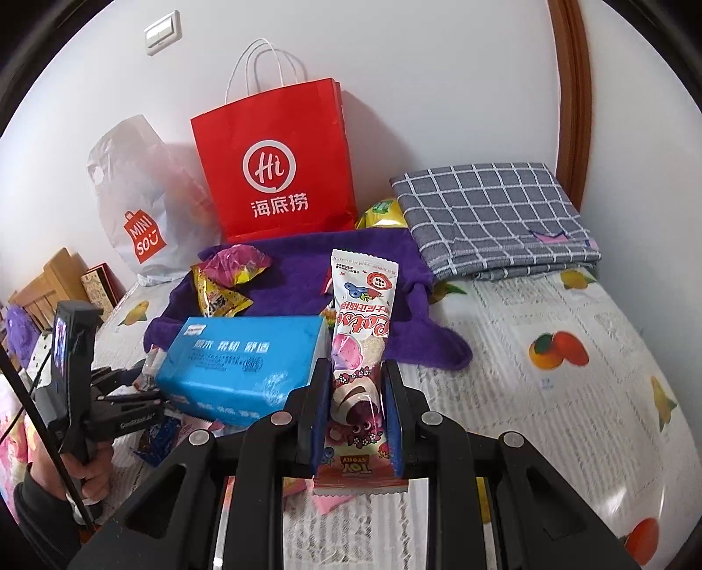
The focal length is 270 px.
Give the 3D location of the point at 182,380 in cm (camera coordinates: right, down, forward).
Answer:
(-14.4, 6.8, 18.3)

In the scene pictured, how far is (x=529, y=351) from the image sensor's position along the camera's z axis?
22.9cm

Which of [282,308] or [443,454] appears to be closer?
[443,454]

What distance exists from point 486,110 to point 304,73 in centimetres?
33.3

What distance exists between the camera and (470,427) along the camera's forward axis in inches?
7.26

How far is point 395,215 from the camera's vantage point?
405mm

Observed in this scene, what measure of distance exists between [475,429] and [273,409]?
156 millimetres

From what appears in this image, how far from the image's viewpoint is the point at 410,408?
0.271ft

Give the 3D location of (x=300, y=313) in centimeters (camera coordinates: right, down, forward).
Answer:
(-6.6, 1.8, 31.3)

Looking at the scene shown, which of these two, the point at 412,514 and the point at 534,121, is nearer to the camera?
the point at 412,514

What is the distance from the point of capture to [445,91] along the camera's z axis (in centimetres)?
35.3

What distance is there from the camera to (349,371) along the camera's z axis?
0.108 meters

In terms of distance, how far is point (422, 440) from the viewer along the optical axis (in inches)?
2.85

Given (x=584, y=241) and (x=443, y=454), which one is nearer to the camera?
(x=443, y=454)

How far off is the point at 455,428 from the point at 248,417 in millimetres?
176

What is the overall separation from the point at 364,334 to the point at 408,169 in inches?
17.08

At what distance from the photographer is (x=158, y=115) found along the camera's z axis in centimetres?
33.9

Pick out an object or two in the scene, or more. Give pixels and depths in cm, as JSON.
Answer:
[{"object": "white Miniso bag", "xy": [141, 211], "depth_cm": 32.9}, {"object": "red paper bag", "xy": [277, 176], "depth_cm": 35.6}, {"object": "folded grey checked cloth", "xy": [496, 215], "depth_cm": 37.7}]
